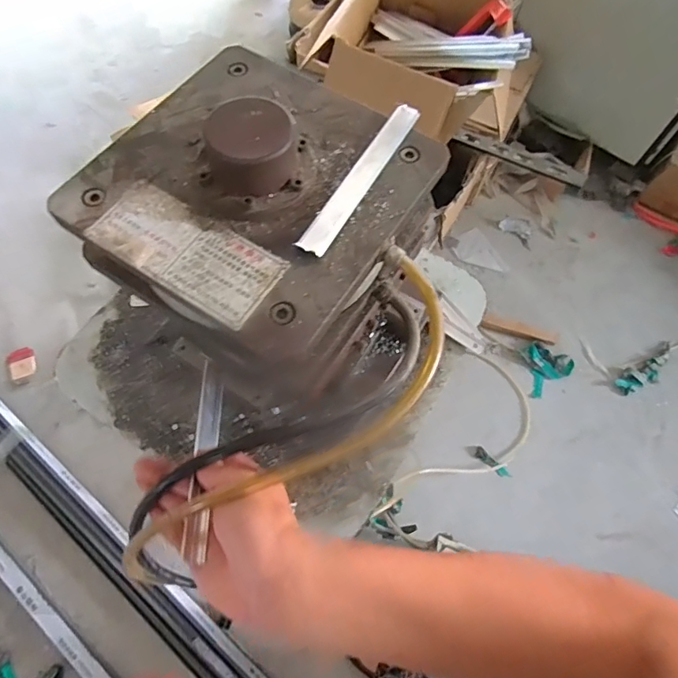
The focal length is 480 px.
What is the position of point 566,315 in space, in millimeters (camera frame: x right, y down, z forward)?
(803, -84, 1709)

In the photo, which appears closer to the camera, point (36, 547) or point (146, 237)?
point (146, 237)

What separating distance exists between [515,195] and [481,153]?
0.431 meters

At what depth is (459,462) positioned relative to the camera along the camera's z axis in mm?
1388

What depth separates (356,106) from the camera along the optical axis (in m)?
0.400

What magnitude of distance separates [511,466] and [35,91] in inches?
86.20

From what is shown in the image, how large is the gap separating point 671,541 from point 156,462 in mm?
1513

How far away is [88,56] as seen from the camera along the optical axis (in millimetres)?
2253

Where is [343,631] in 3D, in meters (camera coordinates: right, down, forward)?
(0.003, 0.163, 0.269)

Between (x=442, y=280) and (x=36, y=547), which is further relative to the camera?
(x=36, y=547)

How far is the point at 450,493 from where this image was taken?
1.320 meters

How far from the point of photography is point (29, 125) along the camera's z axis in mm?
1881

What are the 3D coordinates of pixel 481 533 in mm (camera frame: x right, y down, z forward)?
(381, 518, 1293)

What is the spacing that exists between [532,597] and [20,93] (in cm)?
232.7

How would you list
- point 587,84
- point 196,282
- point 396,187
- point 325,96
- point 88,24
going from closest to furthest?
point 196,282 → point 396,187 → point 325,96 → point 587,84 → point 88,24

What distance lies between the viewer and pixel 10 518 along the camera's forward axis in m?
1.267

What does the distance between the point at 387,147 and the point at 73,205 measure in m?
0.238

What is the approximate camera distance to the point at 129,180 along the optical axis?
14.13 inches

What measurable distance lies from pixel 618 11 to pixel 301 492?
1891 mm

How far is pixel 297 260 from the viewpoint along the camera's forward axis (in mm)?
334

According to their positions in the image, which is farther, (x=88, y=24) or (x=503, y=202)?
(x=88, y=24)

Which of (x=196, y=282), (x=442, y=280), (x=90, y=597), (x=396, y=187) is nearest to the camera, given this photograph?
(x=196, y=282)

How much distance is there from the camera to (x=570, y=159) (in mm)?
1886
